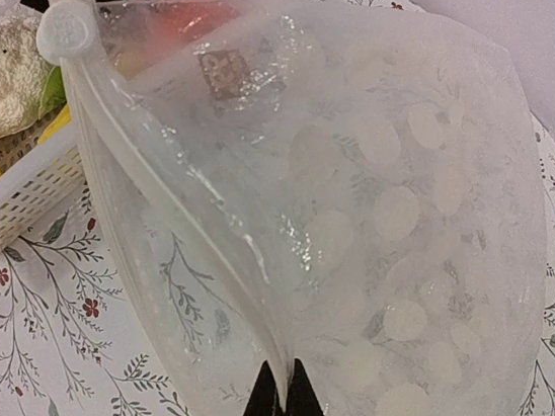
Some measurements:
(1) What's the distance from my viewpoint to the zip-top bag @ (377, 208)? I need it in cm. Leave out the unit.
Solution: 25.3
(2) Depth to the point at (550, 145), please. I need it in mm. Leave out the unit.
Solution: 311
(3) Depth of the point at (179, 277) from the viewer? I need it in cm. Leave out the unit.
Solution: 22.3
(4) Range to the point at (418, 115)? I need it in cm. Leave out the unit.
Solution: 28.6
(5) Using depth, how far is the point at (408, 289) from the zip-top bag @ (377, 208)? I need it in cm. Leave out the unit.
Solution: 6.7
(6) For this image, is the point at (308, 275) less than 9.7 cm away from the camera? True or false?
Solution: False
